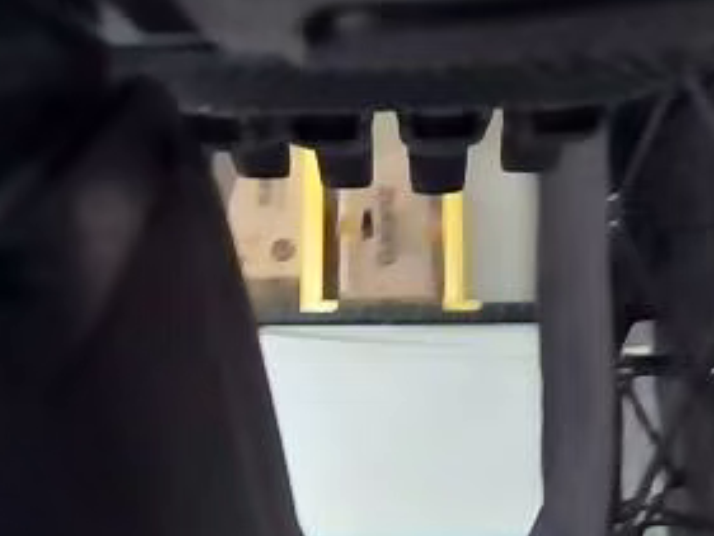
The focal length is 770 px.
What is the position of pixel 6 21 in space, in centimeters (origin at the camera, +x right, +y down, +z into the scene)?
(-2.3, -1.6, 4.9)

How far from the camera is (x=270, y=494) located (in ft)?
0.218

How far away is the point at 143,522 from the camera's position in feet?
0.182

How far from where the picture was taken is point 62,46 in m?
0.050

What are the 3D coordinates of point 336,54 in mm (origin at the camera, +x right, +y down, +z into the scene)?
(-2, -16, 57)

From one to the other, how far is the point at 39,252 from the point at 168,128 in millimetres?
14

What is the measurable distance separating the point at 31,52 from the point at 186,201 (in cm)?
1.5

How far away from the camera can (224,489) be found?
61mm

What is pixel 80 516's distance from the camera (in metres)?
0.053

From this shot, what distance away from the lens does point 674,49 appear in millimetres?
63

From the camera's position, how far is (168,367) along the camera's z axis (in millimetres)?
56

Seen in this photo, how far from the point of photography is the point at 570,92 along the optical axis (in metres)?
0.073

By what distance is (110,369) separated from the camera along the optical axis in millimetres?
53

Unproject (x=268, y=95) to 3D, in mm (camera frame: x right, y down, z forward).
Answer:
(-8, -15, 66)
